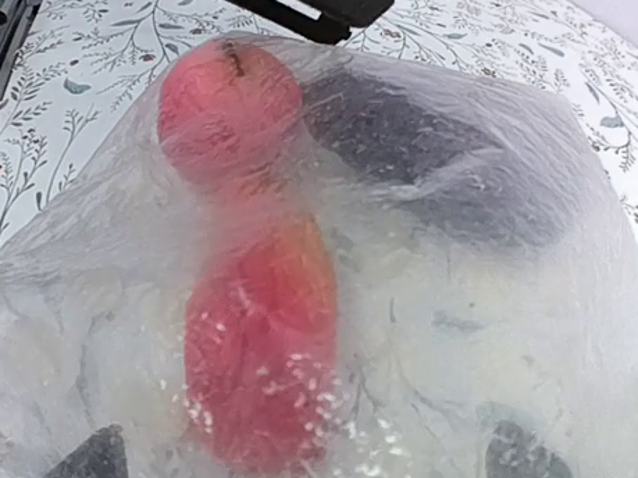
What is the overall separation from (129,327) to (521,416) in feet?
0.505

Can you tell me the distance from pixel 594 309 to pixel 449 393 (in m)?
0.093

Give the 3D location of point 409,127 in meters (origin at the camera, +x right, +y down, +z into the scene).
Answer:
(0.056, -0.068, 0.281)

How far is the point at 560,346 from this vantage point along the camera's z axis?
0.187m

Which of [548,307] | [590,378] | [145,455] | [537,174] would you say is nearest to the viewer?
[145,455]

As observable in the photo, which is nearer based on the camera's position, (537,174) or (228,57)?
(228,57)

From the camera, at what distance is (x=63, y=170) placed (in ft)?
0.731

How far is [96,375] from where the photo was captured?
155 millimetres

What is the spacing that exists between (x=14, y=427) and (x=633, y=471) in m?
0.236

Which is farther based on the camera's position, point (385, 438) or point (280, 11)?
point (280, 11)

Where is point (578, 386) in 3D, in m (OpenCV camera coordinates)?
(0.110, 0.064, 0.174)

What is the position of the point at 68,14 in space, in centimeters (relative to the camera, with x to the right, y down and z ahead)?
(-22.9, -20.3, 35.7)

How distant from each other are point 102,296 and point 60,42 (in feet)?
0.855

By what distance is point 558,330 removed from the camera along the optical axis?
0.193m

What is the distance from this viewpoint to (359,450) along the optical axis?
150 millimetres

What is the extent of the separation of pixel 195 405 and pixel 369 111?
20.8 centimetres

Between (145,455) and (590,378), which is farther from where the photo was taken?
(590,378)

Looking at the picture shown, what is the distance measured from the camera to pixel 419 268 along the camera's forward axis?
8.16 inches

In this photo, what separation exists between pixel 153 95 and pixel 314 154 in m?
0.113

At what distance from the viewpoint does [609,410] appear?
6.58 inches

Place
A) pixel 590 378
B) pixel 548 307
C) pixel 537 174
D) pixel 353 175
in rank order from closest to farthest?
1. pixel 590 378
2. pixel 548 307
3. pixel 353 175
4. pixel 537 174

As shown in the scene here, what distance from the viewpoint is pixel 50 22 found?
34.4 centimetres

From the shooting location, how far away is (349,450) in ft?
0.491
